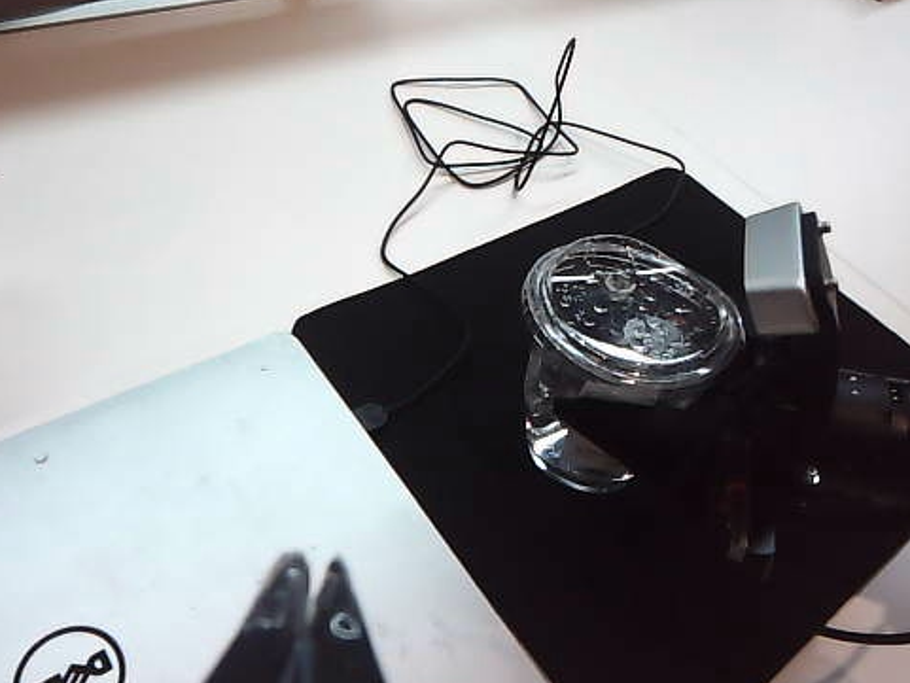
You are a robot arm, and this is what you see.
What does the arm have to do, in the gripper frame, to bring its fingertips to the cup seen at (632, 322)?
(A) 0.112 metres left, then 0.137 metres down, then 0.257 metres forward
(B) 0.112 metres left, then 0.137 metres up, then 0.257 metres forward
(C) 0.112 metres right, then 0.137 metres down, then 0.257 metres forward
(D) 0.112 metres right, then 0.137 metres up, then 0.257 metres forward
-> C
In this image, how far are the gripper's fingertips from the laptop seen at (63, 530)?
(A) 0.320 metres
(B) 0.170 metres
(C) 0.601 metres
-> A
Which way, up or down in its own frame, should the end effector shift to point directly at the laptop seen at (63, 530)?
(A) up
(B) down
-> B
